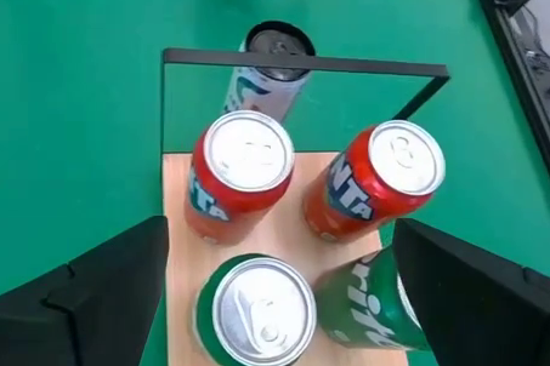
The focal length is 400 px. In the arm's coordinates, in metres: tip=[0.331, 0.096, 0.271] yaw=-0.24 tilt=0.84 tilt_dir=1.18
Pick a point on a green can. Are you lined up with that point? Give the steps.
Green can: pixel (254, 310)
Going straight down, the gripper lands at: (235, 293)
Error right in the image ≈ 0.010 m
Error up in the image ≈ -0.008 m
Image right, in the arm's axes = (cos(yaw), sin(yaw)) = (cos(-0.24), sin(-0.24)) = (0.971, -0.238)
Image up, in the arm's axes = (-sin(yaw), cos(yaw)) = (0.238, 0.971)
Move = error right × image right + error up × image up = 0.010 × (0.971, -0.238) + (-0.008) × (0.238, 0.971) = (0.008, -0.010) m
Goal = tip + move = (0.331, 0.096) + (0.008, -0.010) = (0.339, 0.086) m
Distance to move = √(0.008² + (-0.010)²) = 0.013 m
Lined up (within 0.02 m)? 0.013 < 0.02, so yes
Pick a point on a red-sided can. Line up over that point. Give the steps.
Red-sided can: pixel (380, 178)
Going straight down, the gripper lands at: (235, 293)
Error right in the image ≈ 0.091 m
Error up in the image ≈ 0.073 m
Image right, in the arm's axes = (cos(yaw), sin(yaw)) = (cos(-0.24), sin(-0.24)) = (0.971, -0.238)
Image up, in the arm's axes = (-sin(yaw), cos(yaw)) = (0.238, 0.971)
Move = error right × image right + error up × image up = 0.091 × (0.971, -0.238) + 0.073 × (0.238, 0.971) = (0.106, 0.049) m
Goal = tip + move = (0.331, 0.096) + (0.106, 0.049) = (0.437, 0.145) m
Distance to move = √(0.106² + 0.049²) = 0.117 m
Already lined up (within 0.02 m)? 0.117 ≥ 0.02, so no
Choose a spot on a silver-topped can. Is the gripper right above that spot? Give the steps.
Silver-topped can: pixel (264, 87)
Going straight down, the gripper lands at: (235, 293)
Error right in the image ≈ 0.022 m
Error up in the image ≈ 0.147 m
Image right, in the arm's axes = (cos(yaw), sin(yaw)) = (cos(-0.24), sin(-0.24)) = (0.971, -0.238)
Image up, in the arm's axes = (-sin(yaw), cos(yaw)) = (0.238, 0.971)
Move = error right × image right + error up × image up = 0.022 × (0.971, -0.238) + 0.147 × (0.238, 0.971) = (0.056, 0.138) m
Goal = tip + move = (0.331, 0.096) + (0.056, 0.138) = (0.387, 0.234) m
Distance to move = √(0.056² + 0.138²) = 0.149 m
Lined up (within 0.02 m)? 0.149 ≥ 0.02, so no
